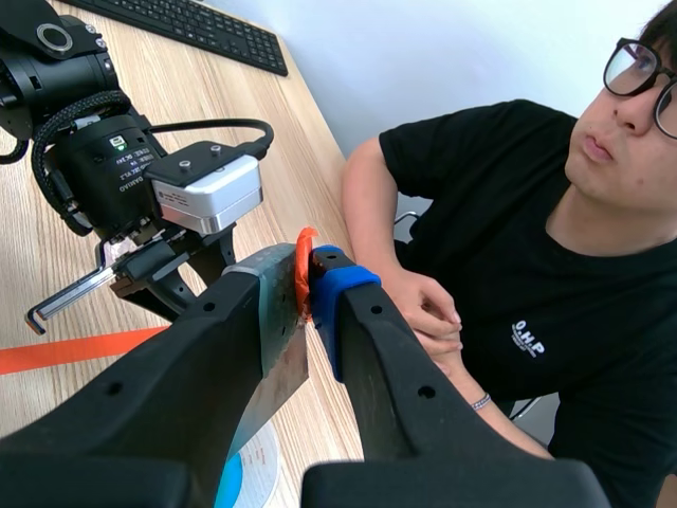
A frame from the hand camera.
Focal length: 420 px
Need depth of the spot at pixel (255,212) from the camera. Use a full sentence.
Looking through the camera, the spot at pixel (255,212) is about 55.3 cm away.
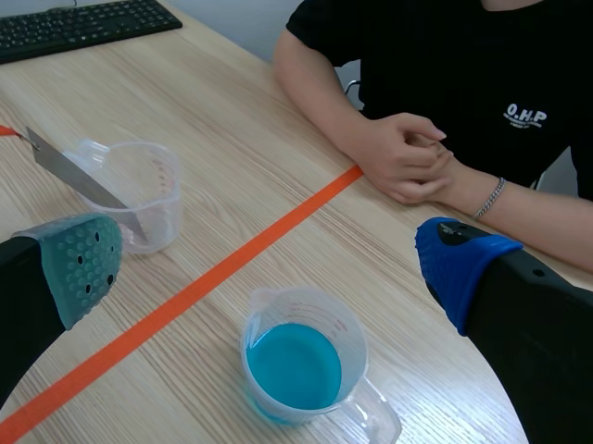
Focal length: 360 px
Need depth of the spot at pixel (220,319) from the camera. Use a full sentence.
Looking through the camera, the spot at pixel (220,319) is about 35.1 cm away.
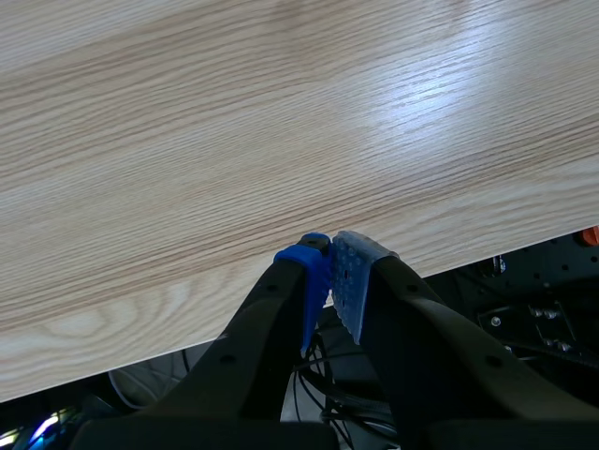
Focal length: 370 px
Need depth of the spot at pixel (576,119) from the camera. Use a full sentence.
Looking through the camera, the spot at pixel (576,119) is about 19.0 cm away.
